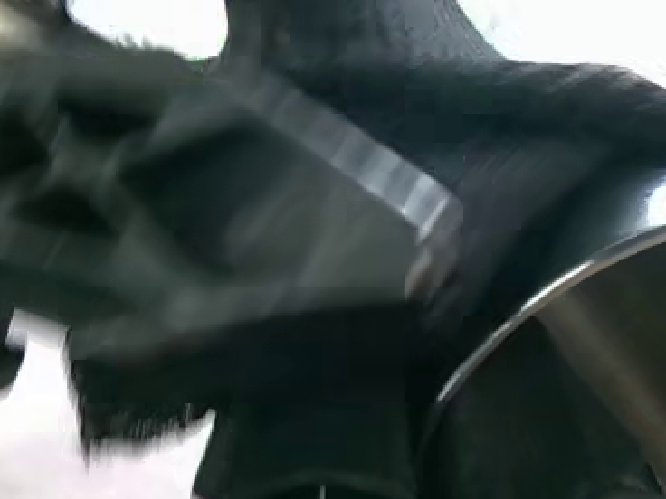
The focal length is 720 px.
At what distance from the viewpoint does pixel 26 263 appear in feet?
0.213

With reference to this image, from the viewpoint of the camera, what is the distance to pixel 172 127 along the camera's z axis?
62 mm

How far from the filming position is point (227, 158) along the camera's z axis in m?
0.061

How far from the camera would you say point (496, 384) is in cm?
6.2

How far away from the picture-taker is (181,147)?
0.203 feet

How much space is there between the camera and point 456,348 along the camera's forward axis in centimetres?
6.4

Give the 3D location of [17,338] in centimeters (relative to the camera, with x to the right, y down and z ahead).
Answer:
(-5.2, 1.5, 11.7)

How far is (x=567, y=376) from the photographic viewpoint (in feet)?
0.205

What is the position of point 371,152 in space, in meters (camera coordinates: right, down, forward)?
(0.003, -0.008, 0.062)

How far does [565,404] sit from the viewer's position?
0.196ft

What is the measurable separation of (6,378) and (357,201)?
0.079 meters

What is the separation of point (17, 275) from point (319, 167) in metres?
0.031

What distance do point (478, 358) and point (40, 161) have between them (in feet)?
0.143
